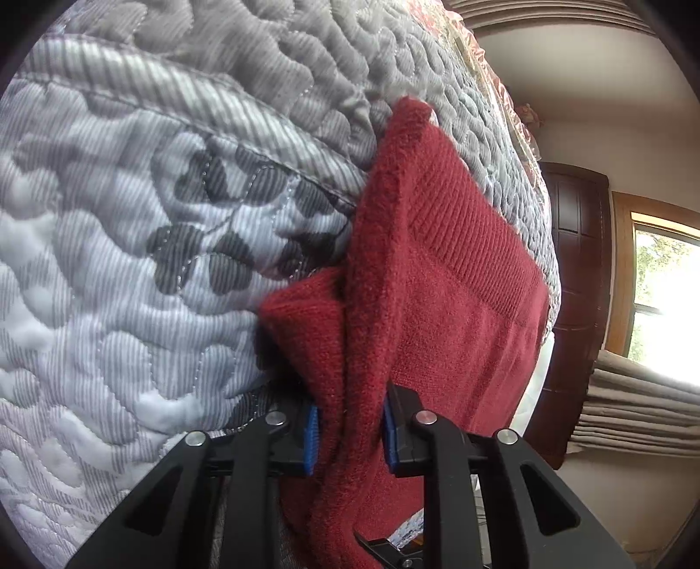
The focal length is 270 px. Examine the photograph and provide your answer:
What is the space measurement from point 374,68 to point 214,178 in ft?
0.292

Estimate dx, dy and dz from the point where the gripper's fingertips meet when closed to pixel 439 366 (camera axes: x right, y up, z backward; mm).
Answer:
(58, -9, -31)

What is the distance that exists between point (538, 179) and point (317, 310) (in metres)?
1.374

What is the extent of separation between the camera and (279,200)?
8.4cm

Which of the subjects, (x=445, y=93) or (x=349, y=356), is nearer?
(x=349, y=356)

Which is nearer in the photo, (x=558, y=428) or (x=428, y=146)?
(x=428, y=146)

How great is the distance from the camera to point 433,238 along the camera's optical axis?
5.26 inches

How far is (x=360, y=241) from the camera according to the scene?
0.096 metres

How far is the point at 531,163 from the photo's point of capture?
91.4 cm

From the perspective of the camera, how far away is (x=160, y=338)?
6.4cm

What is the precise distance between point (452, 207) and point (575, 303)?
1.477 metres

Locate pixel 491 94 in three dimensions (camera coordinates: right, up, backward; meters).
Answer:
(0.543, 0.778, -0.701)

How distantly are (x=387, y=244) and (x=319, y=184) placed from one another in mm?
34

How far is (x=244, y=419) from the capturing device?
0.092m

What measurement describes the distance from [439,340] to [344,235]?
8.9 centimetres

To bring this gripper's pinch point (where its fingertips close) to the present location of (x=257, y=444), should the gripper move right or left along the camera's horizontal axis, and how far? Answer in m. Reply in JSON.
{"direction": "left", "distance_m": 0.026}

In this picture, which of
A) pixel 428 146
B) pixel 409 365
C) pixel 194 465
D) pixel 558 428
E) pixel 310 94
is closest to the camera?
pixel 194 465

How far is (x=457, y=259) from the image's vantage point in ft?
0.495

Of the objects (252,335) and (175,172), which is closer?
(175,172)

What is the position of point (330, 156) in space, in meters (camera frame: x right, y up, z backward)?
(-0.008, 0.054, -0.093)

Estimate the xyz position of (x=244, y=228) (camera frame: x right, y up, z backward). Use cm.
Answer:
(-3.3, 2.2, -7.8)

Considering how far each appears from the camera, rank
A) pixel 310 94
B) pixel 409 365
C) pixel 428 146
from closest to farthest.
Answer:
1. pixel 310 94
2. pixel 428 146
3. pixel 409 365

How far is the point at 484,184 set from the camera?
6.75 inches

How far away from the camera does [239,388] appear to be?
8.8 centimetres

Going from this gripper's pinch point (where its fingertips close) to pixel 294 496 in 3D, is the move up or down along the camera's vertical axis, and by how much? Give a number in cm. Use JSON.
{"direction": "down", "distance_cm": 5.4}

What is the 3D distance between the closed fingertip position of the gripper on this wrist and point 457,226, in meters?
0.099

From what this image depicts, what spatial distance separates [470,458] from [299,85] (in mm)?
135
